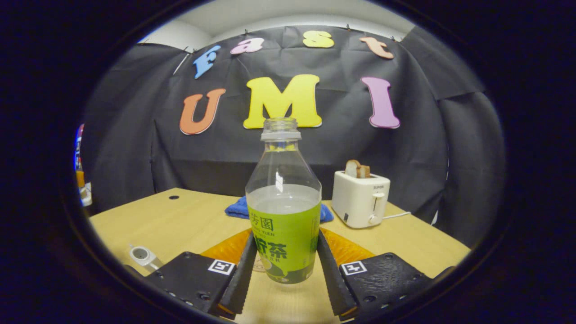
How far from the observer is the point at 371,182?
332 mm

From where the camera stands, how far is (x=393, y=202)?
537mm

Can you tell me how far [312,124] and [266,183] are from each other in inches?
21.61

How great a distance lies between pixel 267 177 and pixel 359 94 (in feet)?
2.20

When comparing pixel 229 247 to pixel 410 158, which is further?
pixel 410 158

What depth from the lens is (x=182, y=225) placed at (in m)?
0.32

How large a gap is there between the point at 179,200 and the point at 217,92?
2.352 feet

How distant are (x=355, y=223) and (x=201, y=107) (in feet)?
3.30

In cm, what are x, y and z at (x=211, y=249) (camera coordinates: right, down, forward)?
(-6.1, 7.4, 8.2)

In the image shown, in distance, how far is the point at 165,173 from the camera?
0.76m

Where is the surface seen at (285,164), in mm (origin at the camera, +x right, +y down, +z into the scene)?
(-2, -1, 102)

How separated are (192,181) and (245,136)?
46.3cm

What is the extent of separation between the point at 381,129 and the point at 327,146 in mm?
264

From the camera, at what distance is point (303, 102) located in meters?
0.59

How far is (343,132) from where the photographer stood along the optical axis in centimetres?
56.0

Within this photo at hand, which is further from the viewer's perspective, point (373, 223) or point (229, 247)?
point (373, 223)

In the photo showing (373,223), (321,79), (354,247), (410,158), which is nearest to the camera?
(354,247)

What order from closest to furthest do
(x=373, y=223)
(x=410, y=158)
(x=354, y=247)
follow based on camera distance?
(x=354, y=247)
(x=373, y=223)
(x=410, y=158)

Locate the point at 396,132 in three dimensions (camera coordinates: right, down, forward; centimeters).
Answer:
(48.4, -16.8, 49.8)

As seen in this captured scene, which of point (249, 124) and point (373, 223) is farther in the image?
point (249, 124)

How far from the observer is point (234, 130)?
655 millimetres

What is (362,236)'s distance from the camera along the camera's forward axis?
310mm

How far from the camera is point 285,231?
91 millimetres
